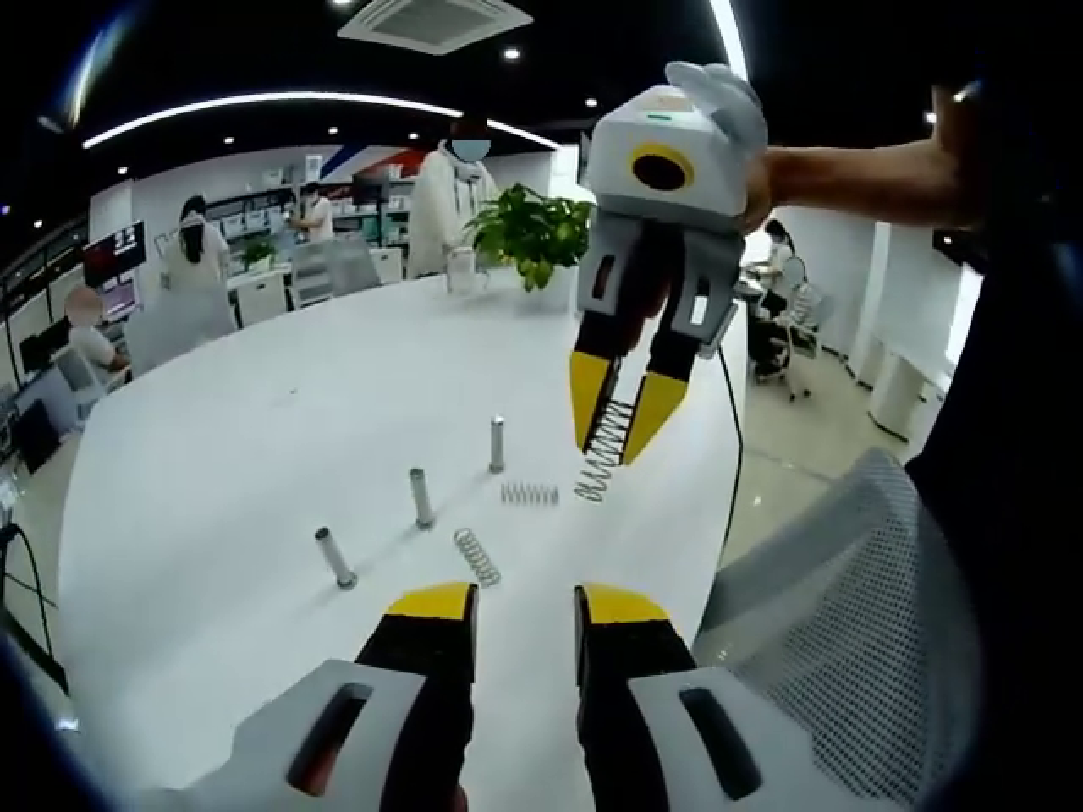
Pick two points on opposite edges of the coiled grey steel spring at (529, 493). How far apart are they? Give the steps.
True size: about 5.4 cm
Edge pixels: (501, 493), (559, 493)
Size in the image = 559 - 501 = 58 px
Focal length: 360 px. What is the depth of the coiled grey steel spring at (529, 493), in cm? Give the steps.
Distance = focal length * true size / size in the image = 360 * 5.4 / 58 = 33.5 cm
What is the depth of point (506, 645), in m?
0.20
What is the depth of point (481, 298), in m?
1.00
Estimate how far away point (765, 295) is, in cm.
257.6
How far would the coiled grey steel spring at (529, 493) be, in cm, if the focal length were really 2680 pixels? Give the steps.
Distance = focal length * true size / size in the image = 2680 * 5.4 / 58 = 249.5 cm
